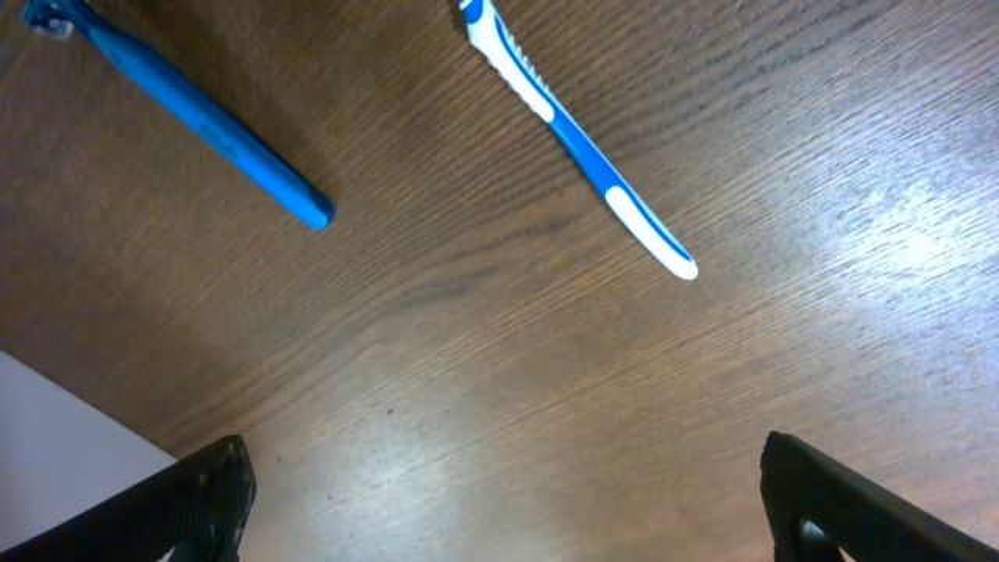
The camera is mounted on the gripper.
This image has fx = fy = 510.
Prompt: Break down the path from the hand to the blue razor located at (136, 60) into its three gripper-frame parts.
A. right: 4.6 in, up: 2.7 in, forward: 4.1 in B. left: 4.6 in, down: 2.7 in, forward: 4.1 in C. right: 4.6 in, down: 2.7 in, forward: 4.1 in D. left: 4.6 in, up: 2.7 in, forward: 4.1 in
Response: D

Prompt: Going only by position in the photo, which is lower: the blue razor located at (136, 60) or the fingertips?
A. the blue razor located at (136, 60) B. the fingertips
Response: B

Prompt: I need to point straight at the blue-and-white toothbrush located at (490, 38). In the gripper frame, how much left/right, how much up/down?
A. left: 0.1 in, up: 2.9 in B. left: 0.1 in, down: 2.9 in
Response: A

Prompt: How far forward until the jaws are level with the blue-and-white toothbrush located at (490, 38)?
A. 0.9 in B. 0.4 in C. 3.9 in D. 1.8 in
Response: C

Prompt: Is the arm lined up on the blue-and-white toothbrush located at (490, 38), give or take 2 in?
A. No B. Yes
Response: A

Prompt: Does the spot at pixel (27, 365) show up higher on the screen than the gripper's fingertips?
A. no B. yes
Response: B

